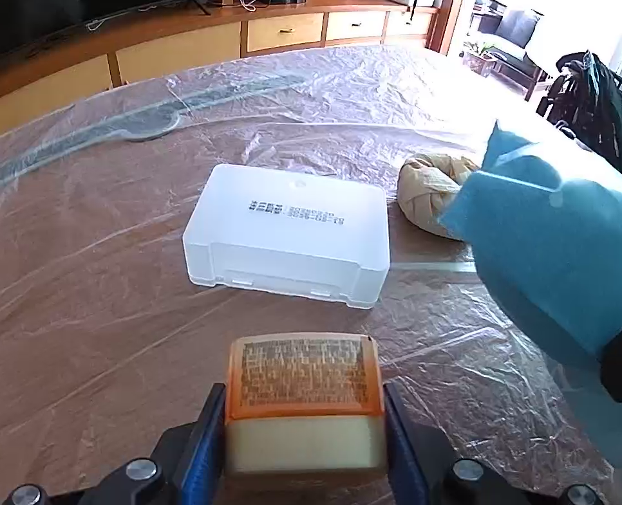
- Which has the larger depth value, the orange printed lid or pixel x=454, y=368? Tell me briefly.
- Pixel x=454, y=368 sits farther back.
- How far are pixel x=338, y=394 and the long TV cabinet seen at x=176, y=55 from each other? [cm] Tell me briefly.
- 163.7 cm or so.
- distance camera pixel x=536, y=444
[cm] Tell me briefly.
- The depth is 12.7 cm.
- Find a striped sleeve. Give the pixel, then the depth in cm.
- I can't spot any striped sleeve.
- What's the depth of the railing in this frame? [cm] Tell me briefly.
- This photo doesn't show any railing.
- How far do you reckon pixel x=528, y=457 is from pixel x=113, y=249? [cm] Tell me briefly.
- About 20.2 cm, straight-line.
